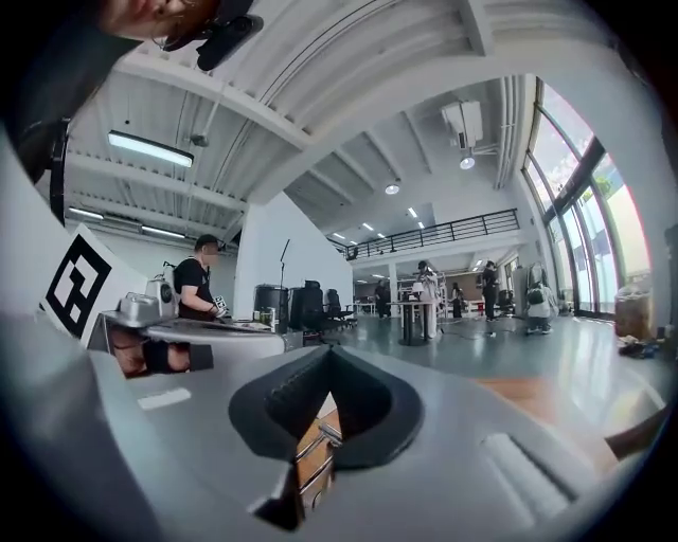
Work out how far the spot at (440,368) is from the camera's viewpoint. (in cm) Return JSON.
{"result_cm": 149.0}
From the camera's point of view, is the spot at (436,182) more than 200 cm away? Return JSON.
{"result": true}
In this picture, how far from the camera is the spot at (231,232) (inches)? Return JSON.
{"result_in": 143.1}
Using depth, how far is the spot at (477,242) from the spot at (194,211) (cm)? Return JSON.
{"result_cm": 860.1}
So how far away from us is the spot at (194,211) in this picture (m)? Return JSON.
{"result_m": 2.890}
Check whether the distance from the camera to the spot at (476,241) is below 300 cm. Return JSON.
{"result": false}
